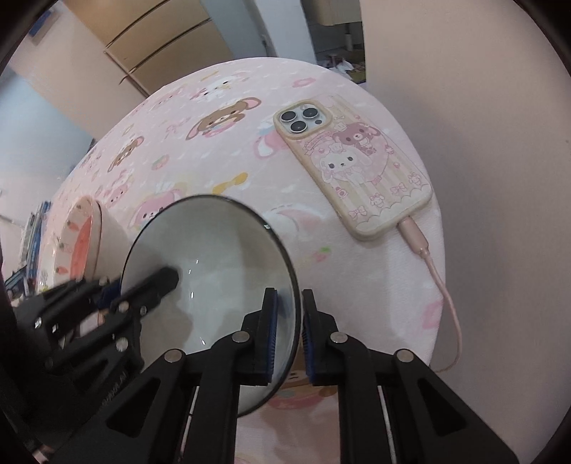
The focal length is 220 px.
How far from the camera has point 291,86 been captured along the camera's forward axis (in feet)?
0.700

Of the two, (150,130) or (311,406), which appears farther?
(150,130)

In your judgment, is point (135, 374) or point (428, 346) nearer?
point (135, 374)

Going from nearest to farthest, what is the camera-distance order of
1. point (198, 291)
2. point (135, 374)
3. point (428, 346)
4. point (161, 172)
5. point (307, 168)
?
point (135, 374) → point (428, 346) → point (198, 291) → point (307, 168) → point (161, 172)

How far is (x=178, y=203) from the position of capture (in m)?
0.113

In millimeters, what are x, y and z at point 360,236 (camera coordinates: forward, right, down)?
(135, 49, -1)

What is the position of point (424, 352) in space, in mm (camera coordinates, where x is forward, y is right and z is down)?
(106, 90, 74)

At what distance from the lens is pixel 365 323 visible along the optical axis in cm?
12.4

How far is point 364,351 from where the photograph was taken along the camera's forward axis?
0.068 m

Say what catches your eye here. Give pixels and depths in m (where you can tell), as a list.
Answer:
- pink cable [435,276]
- phone [353,164]: 0.148 m

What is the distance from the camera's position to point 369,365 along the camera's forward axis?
6.0 cm

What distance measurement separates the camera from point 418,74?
0.200m

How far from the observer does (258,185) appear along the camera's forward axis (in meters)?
0.177

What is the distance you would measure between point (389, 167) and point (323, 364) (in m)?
0.136

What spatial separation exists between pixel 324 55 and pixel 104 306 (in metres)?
1.999

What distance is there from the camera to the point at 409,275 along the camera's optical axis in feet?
0.410

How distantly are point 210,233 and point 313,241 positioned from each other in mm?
69

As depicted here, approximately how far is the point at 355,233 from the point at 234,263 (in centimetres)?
7.9
